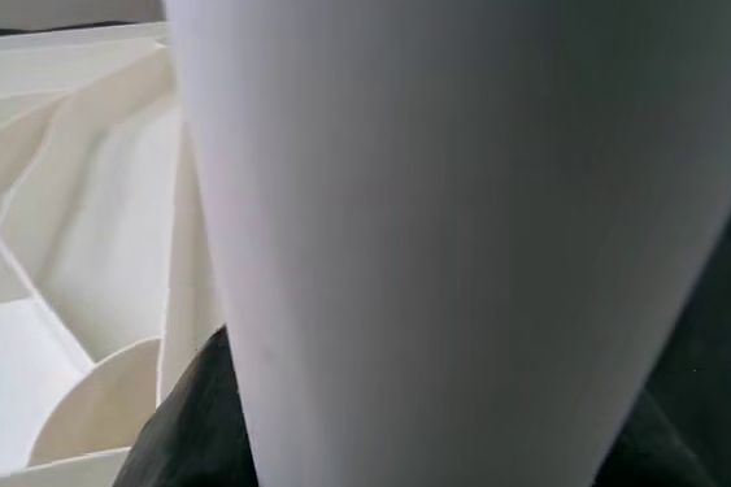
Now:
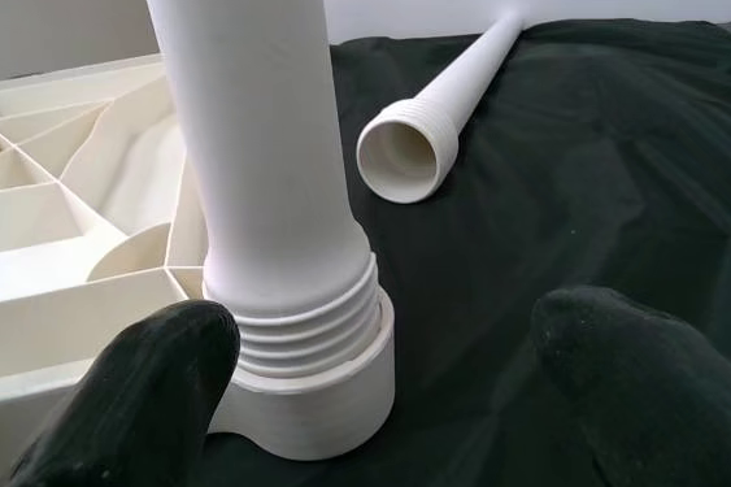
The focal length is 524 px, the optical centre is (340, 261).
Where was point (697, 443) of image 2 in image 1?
on the gripper
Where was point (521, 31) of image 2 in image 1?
hidden
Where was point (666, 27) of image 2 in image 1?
out of view
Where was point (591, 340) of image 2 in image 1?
on the gripper
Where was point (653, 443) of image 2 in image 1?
on the gripper
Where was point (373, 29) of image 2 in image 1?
hidden
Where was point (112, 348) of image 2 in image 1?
on the gripper
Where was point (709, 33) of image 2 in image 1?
out of view
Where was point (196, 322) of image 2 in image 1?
on the gripper
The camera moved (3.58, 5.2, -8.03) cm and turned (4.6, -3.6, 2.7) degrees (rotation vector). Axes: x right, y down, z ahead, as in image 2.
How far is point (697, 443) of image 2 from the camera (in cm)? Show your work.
Match in image 1: it moves with the camera, so can't triangulate
Estimated depth ≈ 6.2 cm
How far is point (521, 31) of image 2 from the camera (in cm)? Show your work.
Match in image 1: hidden, so can't triangulate
Estimated depth ≈ 50.7 cm
